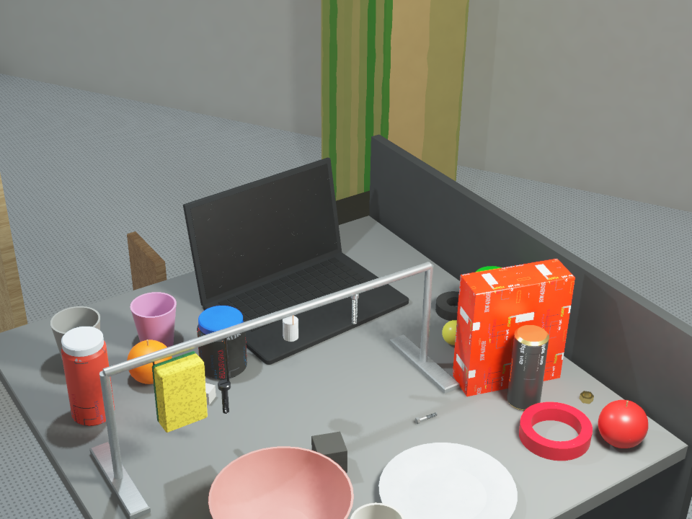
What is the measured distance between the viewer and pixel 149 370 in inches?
65.23

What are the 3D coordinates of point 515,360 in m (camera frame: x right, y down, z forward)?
(0.261, 0.155, 1.608)

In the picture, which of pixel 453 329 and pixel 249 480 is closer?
pixel 249 480

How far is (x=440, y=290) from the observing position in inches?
76.41

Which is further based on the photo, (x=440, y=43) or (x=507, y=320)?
(x=440, y=43)

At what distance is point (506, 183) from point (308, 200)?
98.82 inches

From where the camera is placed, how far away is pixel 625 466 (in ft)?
5.05

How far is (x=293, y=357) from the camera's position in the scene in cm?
176.1

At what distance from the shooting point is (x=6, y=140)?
4651mm

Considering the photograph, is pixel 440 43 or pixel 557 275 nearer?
pixel 557 275

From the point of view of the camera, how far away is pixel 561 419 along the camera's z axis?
1.62 m

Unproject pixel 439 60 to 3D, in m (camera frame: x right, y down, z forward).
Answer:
(0.321, -0.683, 3.579)

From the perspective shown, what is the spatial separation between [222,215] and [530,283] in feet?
1.88

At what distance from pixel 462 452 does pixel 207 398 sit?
0.41m

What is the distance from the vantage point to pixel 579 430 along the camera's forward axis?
1.59 metres

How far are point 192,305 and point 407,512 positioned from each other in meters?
0.64

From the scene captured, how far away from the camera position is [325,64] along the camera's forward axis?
3.77m
